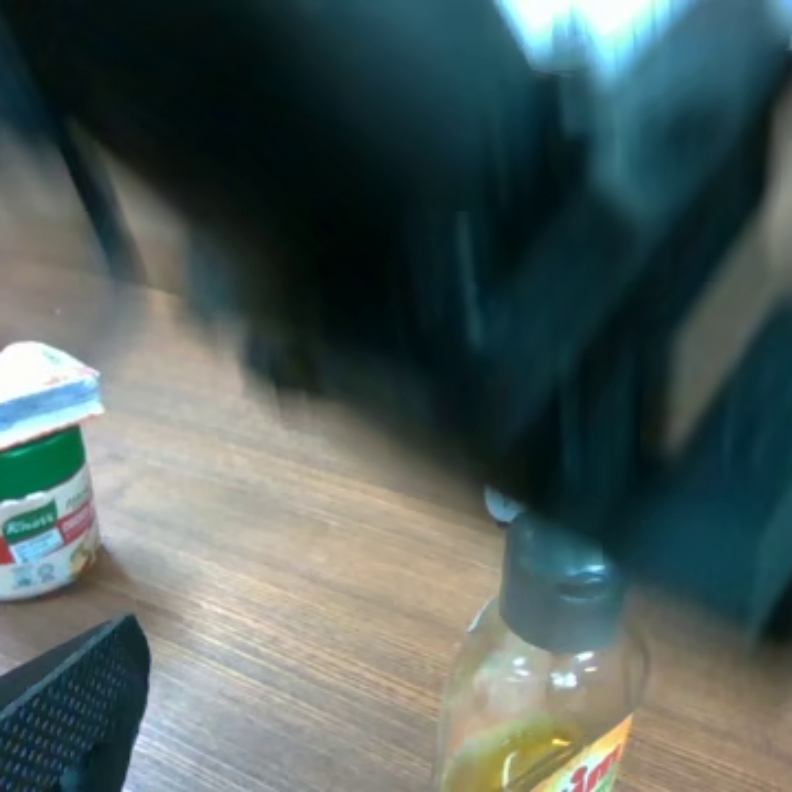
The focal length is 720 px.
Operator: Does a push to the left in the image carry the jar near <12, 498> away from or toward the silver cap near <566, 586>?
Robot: away from
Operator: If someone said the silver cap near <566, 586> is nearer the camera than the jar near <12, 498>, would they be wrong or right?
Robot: right
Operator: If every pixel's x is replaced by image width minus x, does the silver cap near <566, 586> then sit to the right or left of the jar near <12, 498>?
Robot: left
